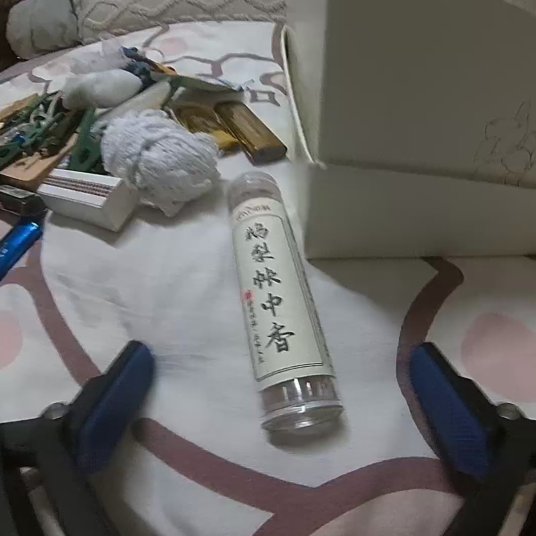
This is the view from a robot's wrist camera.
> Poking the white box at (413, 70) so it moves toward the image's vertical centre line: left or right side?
right
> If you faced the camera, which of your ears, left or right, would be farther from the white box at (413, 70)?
right
